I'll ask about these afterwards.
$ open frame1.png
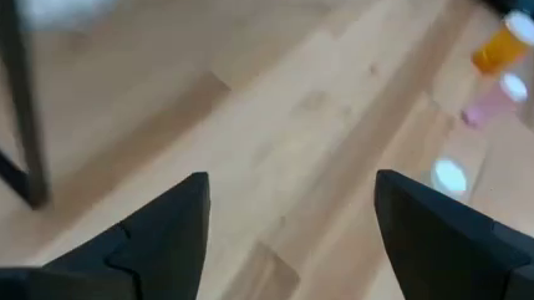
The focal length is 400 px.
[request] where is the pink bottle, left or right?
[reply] right
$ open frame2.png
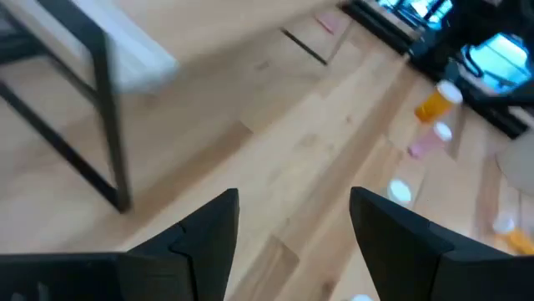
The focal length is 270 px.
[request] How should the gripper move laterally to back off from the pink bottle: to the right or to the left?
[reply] left
